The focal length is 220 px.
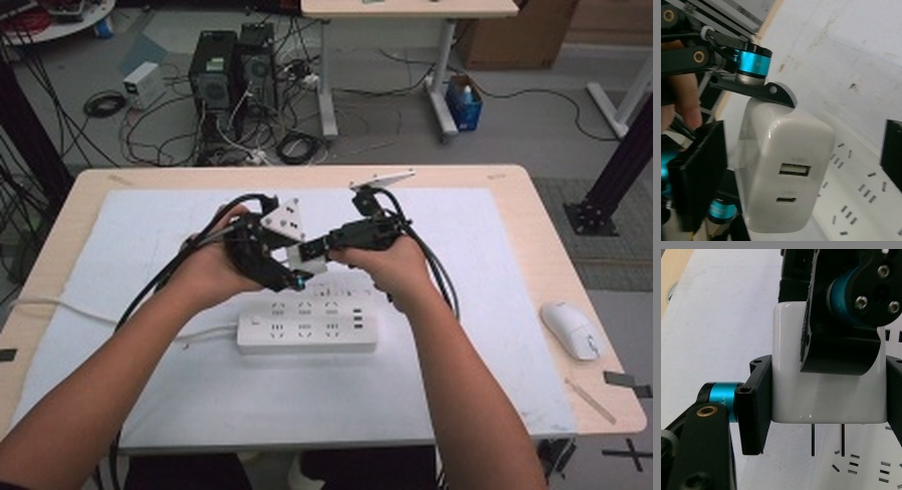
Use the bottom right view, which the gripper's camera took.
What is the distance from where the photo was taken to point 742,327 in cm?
30.9

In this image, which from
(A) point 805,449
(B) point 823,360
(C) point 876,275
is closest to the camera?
(C) point 876,275

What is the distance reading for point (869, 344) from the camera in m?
0.071

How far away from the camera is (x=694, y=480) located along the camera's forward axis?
0.160 ft

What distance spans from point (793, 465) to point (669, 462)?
0.176 m

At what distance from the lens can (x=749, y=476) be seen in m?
0.233

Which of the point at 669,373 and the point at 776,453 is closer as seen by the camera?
the point at 776,453

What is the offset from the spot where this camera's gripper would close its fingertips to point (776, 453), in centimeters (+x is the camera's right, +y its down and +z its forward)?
(-2.8, 8.2, 12.1)

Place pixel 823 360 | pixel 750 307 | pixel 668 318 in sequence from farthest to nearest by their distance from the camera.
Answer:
pixel 668 318
pixel 750 307
pixel 823 360

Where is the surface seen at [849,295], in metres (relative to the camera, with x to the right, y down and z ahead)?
(0.019, -0.021, 0.059)

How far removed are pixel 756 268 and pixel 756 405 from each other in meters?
0.320

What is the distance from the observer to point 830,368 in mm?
81

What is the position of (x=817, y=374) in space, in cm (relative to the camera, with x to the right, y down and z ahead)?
(1.6, 0.2, 9.3)

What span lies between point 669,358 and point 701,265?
175 millimetres

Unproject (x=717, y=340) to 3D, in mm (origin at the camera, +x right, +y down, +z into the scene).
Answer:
(-87, -40, 314)

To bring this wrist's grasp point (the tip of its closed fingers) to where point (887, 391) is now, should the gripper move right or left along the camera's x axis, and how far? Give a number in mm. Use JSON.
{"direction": "right", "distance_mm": 23}

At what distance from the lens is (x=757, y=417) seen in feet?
0.251

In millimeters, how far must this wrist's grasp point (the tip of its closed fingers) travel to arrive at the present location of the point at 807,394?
21

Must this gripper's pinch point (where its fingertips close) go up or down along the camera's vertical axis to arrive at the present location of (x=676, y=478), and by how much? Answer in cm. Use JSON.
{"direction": "down", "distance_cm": 1.7}

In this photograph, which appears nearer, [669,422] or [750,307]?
[669,422]

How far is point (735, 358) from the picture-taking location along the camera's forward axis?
0.962ft

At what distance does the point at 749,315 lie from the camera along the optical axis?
0.313 metres

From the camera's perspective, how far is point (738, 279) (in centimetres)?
34.8

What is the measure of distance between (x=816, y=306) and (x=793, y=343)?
28mm

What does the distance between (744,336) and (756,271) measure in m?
0.116

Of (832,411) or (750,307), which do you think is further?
(750,307)

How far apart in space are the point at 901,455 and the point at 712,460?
0.170 metres
